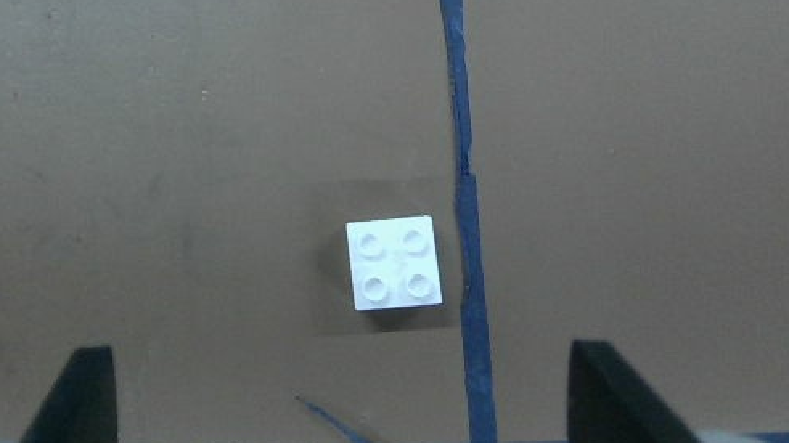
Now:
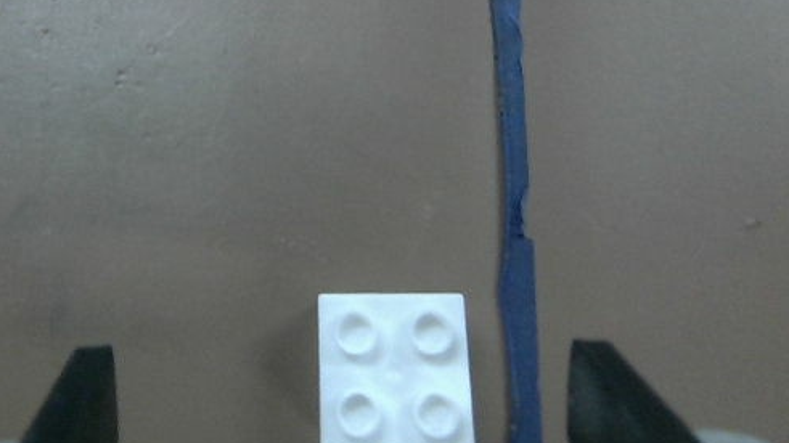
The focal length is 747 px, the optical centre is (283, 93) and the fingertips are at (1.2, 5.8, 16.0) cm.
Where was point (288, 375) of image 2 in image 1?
[331, 269]
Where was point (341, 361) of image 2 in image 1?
[362, 260]
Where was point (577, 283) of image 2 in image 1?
[503, 200]
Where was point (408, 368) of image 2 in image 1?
[401, 261]
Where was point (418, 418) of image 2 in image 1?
[408, 287]
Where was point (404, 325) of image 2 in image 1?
[398, 237]
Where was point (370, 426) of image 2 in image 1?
[381, 294]
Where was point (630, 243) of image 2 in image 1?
[536, 172]
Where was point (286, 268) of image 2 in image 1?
[323, 206]
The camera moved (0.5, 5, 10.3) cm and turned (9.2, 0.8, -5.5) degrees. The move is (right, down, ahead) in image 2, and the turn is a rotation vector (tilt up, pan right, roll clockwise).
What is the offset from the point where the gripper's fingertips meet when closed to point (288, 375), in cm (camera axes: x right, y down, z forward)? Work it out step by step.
Match in image 1: (331, 269)
Lens distortion: small
With the camera's turn undone = (331, 269) rotated by (-9.2, -0.8, 5.5) degrees = (299, 405)
Disparity in y = 405 - 375 = 30 px
Pixels from centre = 405 - 93 = 312 px
Depth = (focal length × move down - pixels from centre × move ahead) / disparity = (747 × 5 - 312 × 10.3) / 30 = (3735 - 3213.6) / 30 = 521.4 / 30 = 17.4 cm
Right of the camera = (x - centre x) × depth / focal length = (288 - 283) × 17.4 / 747 = 0.1 cm
Down from the camera = (y - centre y) × depth / focal length = (375 - 93) × 17.4 / 747 = 6.6 cm
Offset = (right, down, depth) - fingertips = (0.1, 6.6, 17.4) - (1.2, 5.8, 16.0) = (-1.1, 0.8, 1.4) cm
Between the fingers? no
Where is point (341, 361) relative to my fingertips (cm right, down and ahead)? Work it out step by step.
Match in image 1: (362, 260)
Lens distortion: small
With the camera's turn undone = (362, 260) rotated by (-9.2, -0.8, 5.5) degrees = (332, 398)
Disparity in y = 398 - 361 = 37 px
Pixels from centre = 398 - 93 = 305 px
Depth = (focal length × move down - pixels from centre × move ahead) / disparity = (747 × 5 - 305 × 10.3) / 37 = (3735 - 3141.5) / 37 = 593.5 / 37 = 16.0 cm
Right of the camera = (x - centre x) × depth / focal length = (341 - 283) × 16.0 / 747 = 1.2 cm
Down from the camera = (y - centre y) × depth / focal length = (361 - 93) × 16.0 / 747 = 5.7 cm
Offset = (right, down, depth) - fingertips = (1.2, 5.7, 16.0) - (1.2, 5.8, 16.0) = (0.0, -0.1, 0.0) cm
Between the fingers? yes
